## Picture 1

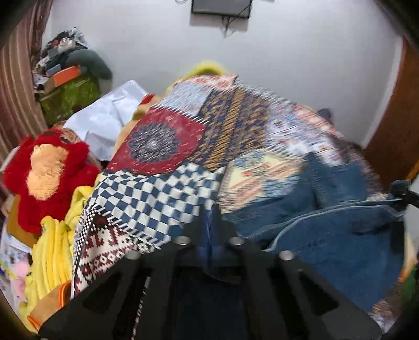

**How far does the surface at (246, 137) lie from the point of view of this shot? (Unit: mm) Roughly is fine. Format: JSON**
{"value_mm": 373}

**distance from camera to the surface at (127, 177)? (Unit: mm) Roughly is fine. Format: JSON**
{"value_mm": 244}

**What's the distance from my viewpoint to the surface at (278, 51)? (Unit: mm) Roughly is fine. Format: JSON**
{"value_mm": 931}

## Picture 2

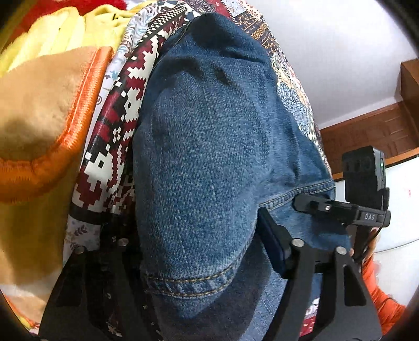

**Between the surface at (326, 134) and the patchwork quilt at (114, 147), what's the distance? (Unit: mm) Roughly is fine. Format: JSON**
{"value_mm": 2562}

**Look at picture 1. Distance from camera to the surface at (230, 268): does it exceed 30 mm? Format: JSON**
{"value": true}

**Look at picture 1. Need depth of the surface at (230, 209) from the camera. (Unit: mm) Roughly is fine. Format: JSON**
{"value_mm": 235}

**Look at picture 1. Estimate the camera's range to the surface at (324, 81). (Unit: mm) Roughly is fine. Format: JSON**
{"value_mm": 1034}

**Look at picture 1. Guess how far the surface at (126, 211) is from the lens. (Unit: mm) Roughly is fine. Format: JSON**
{"value_mm": 204}

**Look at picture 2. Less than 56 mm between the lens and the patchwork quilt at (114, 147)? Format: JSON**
{"value": false}

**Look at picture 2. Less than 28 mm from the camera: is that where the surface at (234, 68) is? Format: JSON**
{"value": false}

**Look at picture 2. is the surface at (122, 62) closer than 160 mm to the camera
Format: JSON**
{"value": true}

